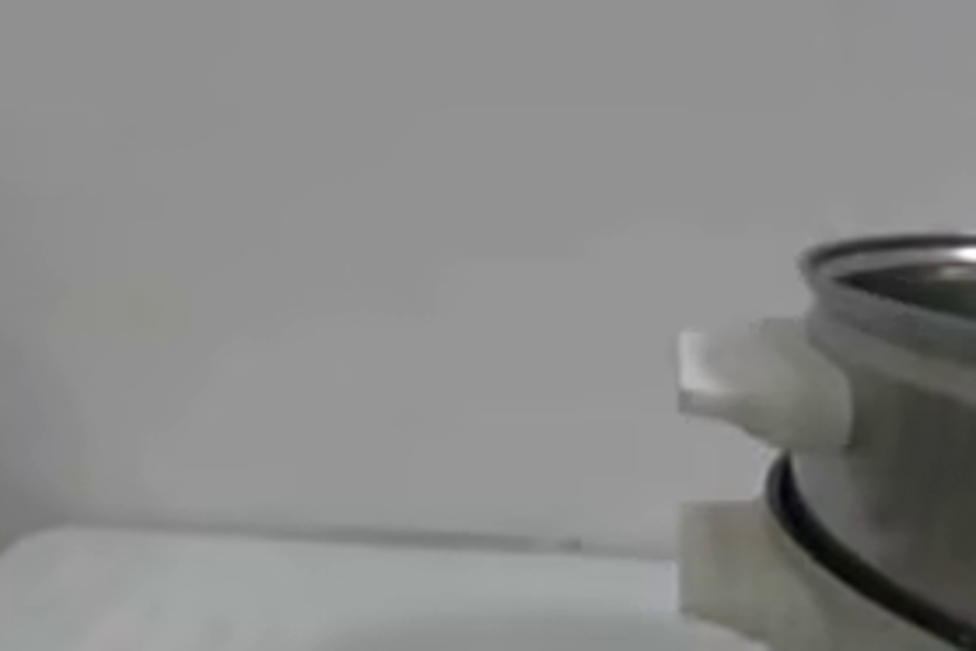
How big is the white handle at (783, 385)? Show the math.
True span ≈ 4.5 cm
Opposite edges: (680, 385), (848, 385)
Span in pixels = 848 − 680 = 168 px
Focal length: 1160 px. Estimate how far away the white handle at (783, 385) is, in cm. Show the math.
Depth = focal length × true span ÷ span in pixels = 1160 × 4.5 ÷ 168 = 31.1 cm
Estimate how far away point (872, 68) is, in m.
0.627
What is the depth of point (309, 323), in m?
0.701
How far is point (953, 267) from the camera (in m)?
0.422
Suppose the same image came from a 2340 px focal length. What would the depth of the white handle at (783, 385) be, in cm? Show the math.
Depth = focal length × true span ÷ span in pixels = 2340 × 4.5 ÷ 168 = 62.7 cm
